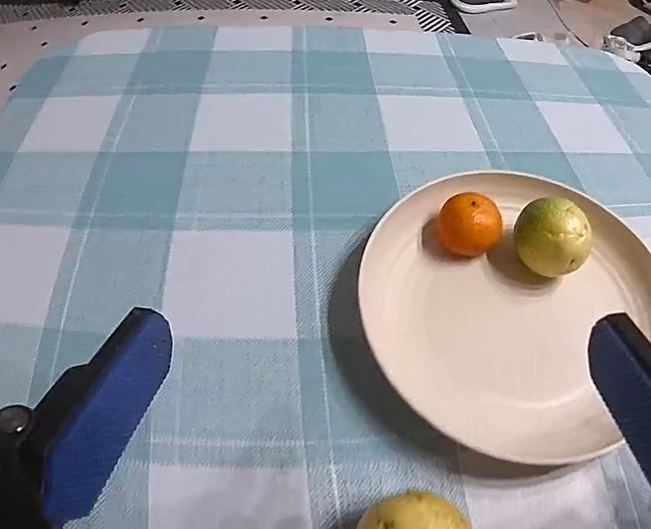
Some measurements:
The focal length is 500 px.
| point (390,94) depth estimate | 413 mm |
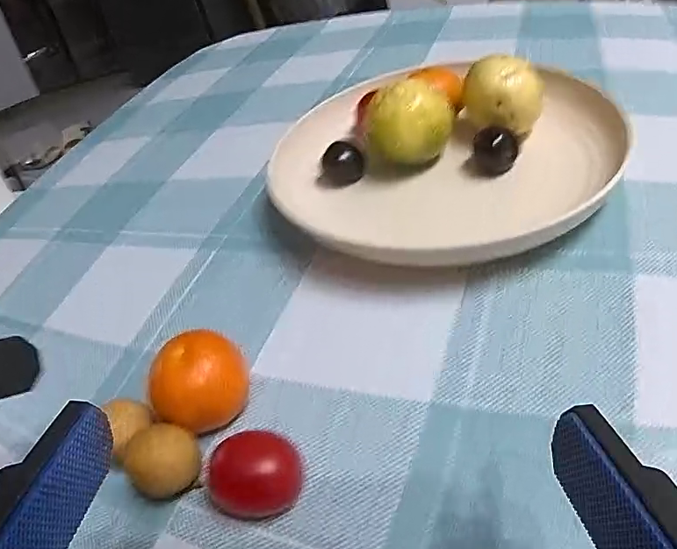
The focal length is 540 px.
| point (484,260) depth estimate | 233 mm |
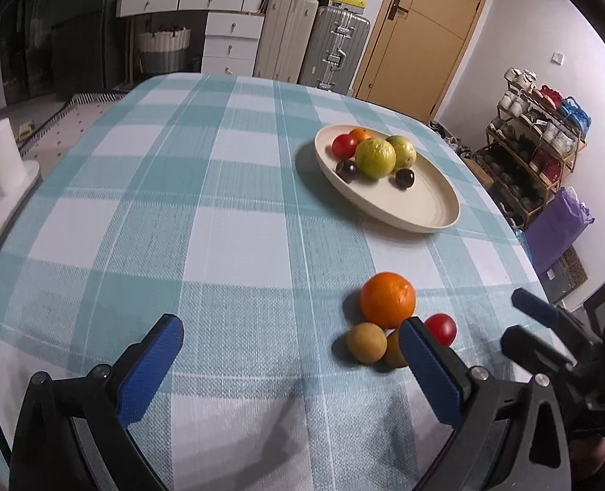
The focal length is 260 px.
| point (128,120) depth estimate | 267 mm |
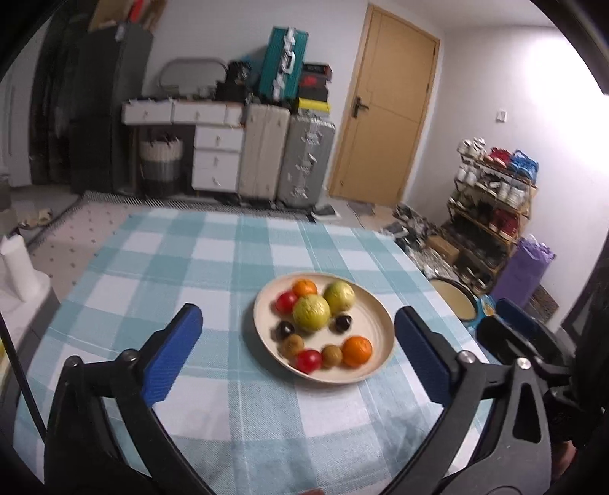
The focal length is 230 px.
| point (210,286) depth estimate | 340 mm |
